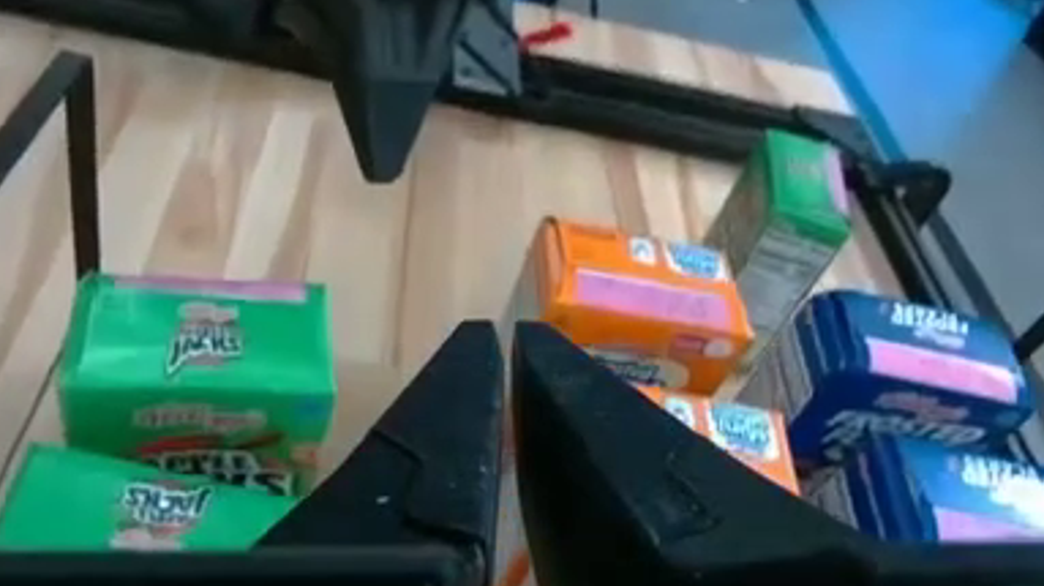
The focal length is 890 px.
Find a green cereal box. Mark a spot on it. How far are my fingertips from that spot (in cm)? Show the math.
Where the fingertips would meet: at (522, 371), depth ≈ 10.9 cm
Green cereal box: at (197, 363), depth ≈ 23.9 cm
Forward = object depth - fingertip depth = 23.9 - 10.9 = 13.0 cm
Right of the fingertips ≈ -7.5 cm
Down from the fingertips ≈ 2.0 cm
Total distance = sqrt(forward^2 + right^2 + down^2) = sqrt(13.0^2 + (-7.5)^2 + 2.0^2) = 15.1 cm
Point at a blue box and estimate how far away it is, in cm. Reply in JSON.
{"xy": [881, 363], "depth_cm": 30.1}
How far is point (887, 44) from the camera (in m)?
3.110
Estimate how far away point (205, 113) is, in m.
0.588
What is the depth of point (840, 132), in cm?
71.4
